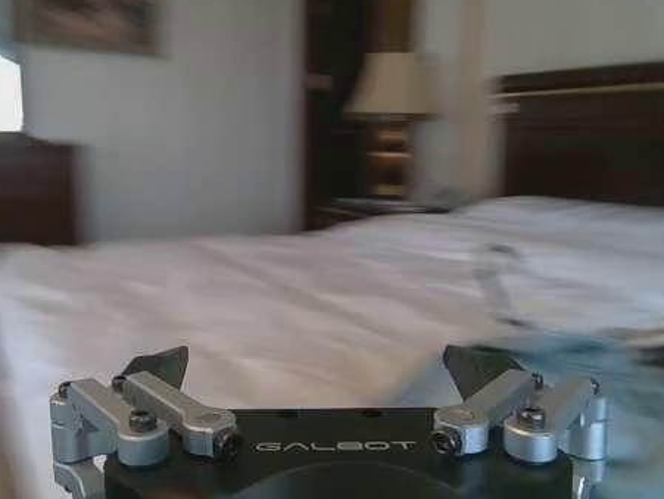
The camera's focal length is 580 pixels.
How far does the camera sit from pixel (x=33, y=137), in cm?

304 cm

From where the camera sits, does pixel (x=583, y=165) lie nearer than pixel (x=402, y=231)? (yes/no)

no

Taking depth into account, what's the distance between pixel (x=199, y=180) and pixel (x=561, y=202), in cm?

227 cm

